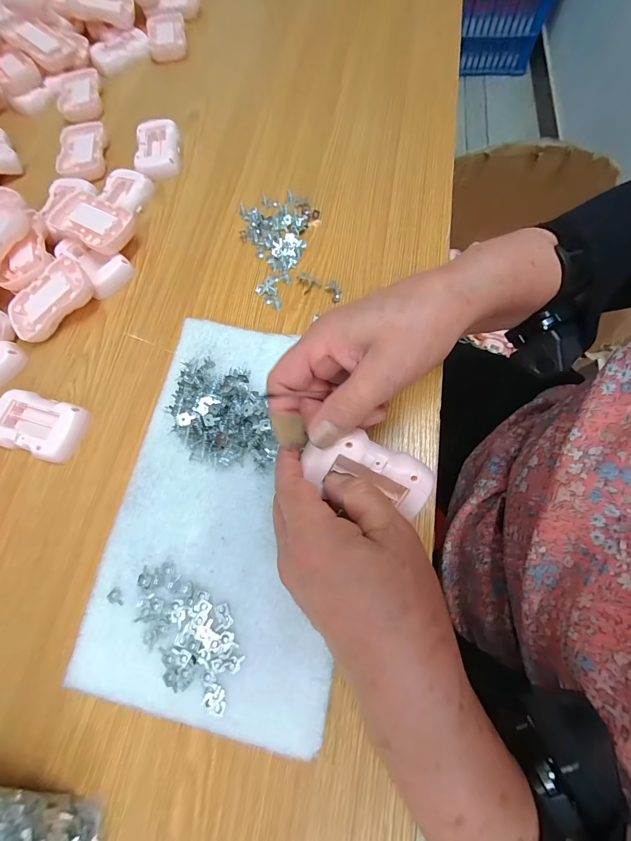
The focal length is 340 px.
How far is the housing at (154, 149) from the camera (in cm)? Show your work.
Endpoints: (156, 119), (156, 179)
Physical span ≈ 7.3 cm
Apparent span = 179 - 119 = 60 px
Distance = focal length · physical span / apparent span = 340 · 7.3 / 60 = 41.4 cm
